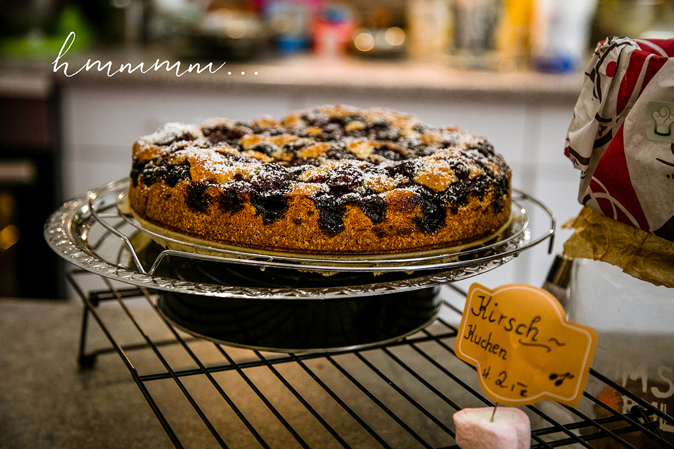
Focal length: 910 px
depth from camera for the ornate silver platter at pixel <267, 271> The ornate silver platter at pixel <267, 271> sits about 591 mm away.
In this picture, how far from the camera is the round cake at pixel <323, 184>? Depth: 609 mm.
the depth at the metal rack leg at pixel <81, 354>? Somewhere near 680 mm.
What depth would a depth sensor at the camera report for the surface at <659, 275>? Close to 545 mm.
